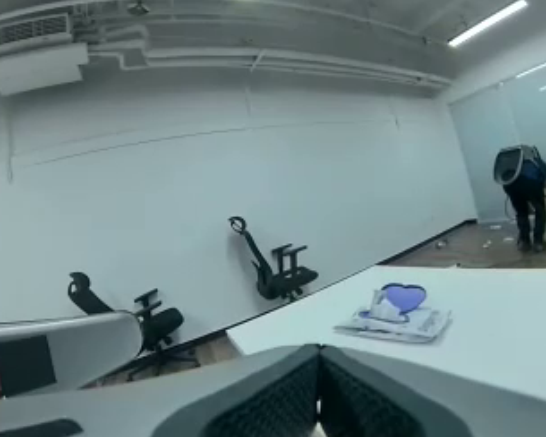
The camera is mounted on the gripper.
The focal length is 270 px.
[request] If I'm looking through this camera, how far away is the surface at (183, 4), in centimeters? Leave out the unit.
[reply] 223.3
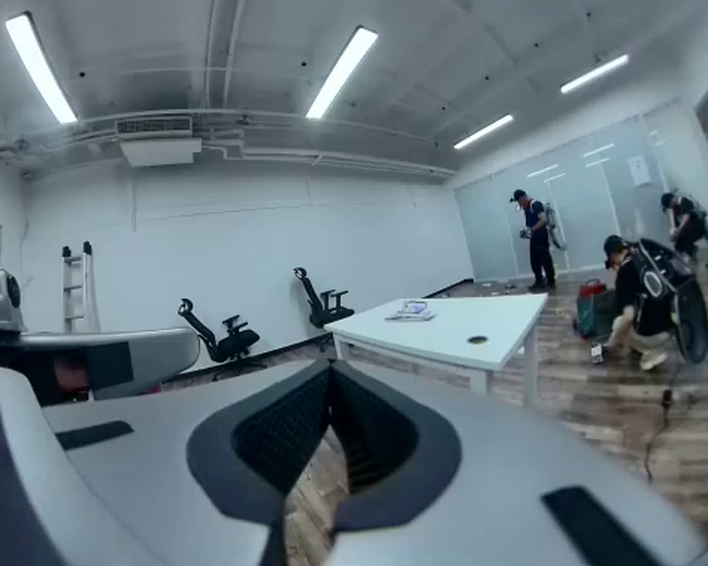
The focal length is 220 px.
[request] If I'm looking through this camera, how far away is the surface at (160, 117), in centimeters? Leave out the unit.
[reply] 145.1
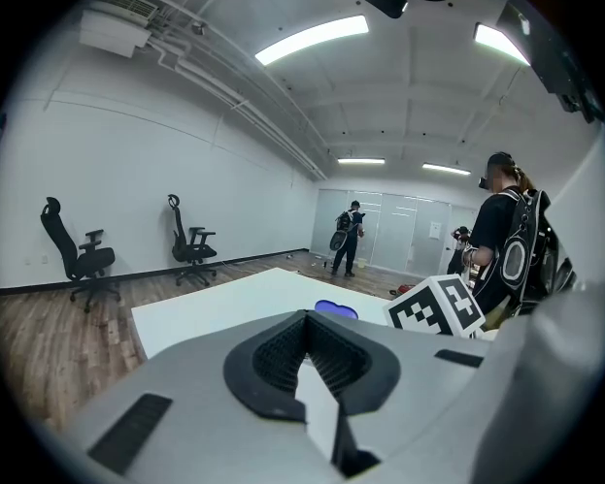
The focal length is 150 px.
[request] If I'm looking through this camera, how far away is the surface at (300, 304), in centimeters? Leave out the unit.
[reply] 41.3
